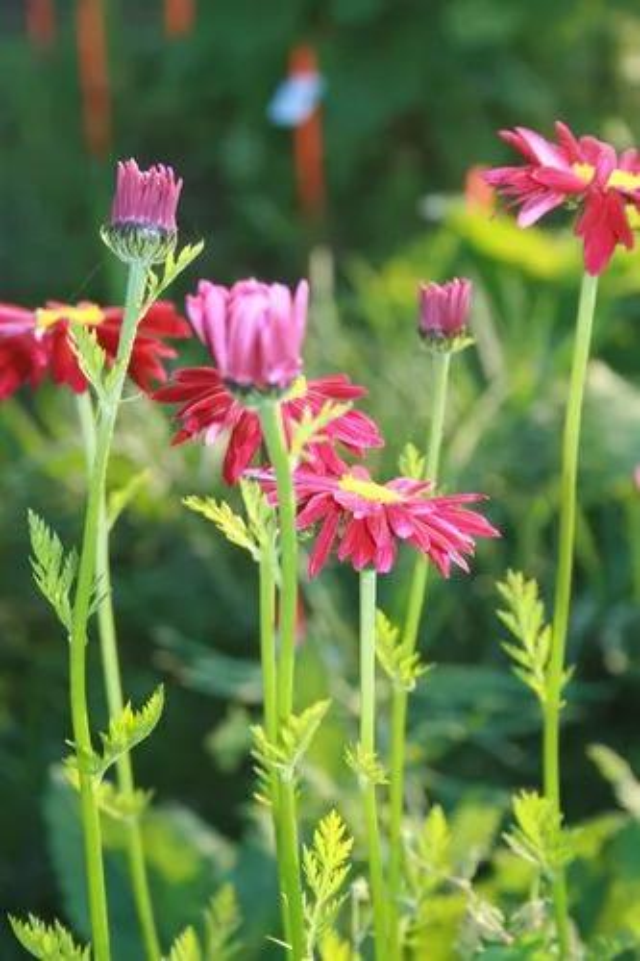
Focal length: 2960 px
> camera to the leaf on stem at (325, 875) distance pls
About 31.6 inches from the camera.
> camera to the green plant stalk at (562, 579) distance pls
About 34.1 inches from the camera.
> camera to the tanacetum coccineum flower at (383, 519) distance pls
About 31.8 inches from the camera.
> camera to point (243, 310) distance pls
About 28.4 inches from the camera.
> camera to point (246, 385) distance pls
About 28.3 inches from the camera.
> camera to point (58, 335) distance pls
About 36.0 inches from the camera.
